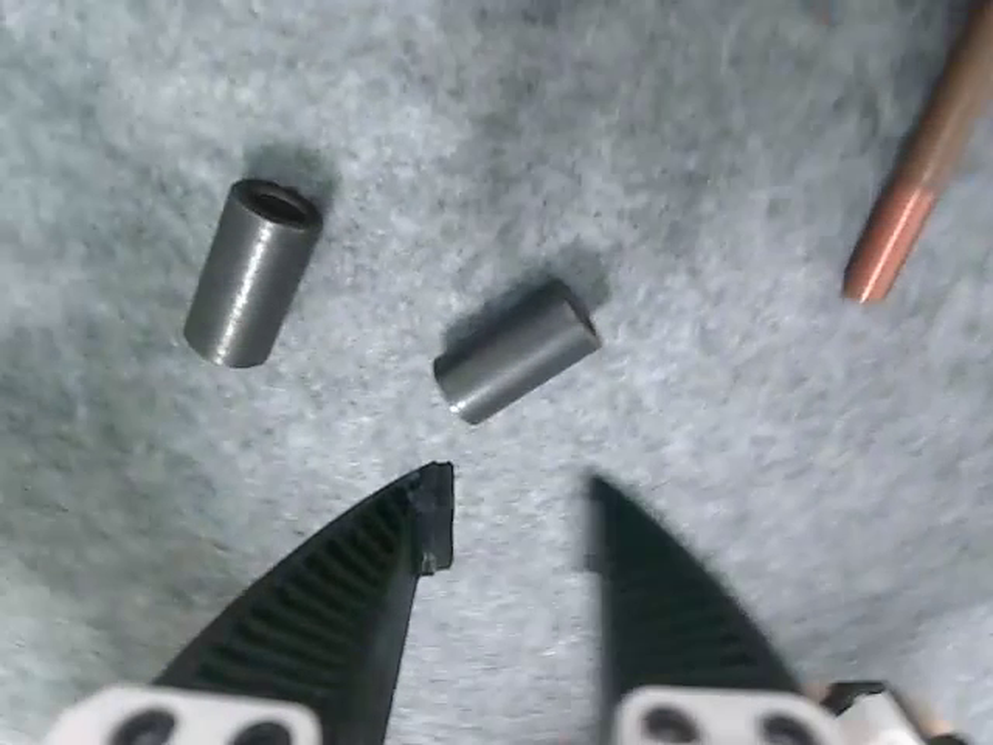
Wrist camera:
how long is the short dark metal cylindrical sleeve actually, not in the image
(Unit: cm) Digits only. 4
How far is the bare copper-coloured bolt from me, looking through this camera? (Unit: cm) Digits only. 14
